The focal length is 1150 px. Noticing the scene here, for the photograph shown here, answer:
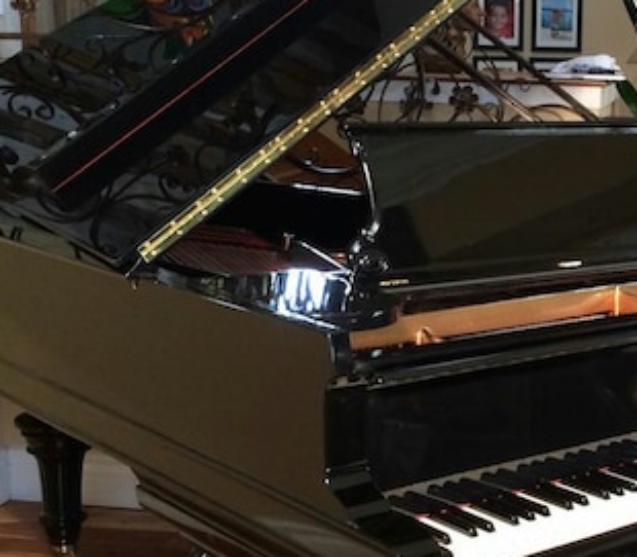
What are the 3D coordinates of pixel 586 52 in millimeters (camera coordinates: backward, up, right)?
(-7693, 1530, 1810)

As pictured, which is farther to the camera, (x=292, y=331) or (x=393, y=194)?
(x=393, y=194)

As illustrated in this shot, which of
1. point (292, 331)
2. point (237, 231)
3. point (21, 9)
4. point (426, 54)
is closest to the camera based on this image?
point (292, 331)

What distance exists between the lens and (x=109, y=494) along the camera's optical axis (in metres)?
3.54

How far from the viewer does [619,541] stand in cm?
146

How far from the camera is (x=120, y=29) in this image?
2.46m

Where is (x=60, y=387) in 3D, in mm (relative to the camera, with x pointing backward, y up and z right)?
(-1984, -183, -429)

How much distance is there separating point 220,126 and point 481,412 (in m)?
0.64

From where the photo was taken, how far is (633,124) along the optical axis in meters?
2.16

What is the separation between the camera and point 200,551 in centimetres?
168

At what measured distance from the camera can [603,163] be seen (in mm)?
2117

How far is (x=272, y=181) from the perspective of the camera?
2.39 m

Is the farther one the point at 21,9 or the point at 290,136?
the point at 21,9

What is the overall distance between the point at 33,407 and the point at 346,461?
0.86 metres

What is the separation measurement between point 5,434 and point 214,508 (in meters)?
2.08

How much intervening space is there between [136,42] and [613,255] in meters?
1.02

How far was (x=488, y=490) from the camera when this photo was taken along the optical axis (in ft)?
4.98

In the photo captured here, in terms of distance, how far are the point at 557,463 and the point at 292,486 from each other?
40 cm

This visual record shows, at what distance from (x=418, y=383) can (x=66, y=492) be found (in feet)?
5.71

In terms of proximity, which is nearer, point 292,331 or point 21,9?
point 292,331

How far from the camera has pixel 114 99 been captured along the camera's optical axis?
2.16 meters

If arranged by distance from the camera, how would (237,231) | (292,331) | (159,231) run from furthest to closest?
(237,231)
(159,231)
(292,331)

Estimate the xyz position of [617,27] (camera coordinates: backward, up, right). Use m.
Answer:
(-7.65, 1.69, 2.01)
